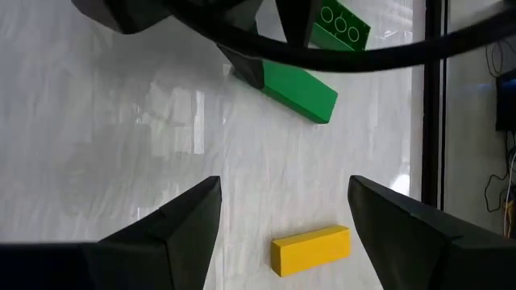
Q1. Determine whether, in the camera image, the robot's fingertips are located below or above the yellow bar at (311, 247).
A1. above

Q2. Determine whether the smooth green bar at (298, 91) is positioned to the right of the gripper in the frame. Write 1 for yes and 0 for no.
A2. 1

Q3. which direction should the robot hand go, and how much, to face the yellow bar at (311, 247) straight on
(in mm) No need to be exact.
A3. 35 right and 103 down

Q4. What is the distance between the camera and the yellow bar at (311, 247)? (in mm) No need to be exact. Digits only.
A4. 221

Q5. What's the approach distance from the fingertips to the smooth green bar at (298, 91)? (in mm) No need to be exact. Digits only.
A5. 120

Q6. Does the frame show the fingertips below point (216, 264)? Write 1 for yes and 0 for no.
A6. 0

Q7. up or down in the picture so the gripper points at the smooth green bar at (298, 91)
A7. up

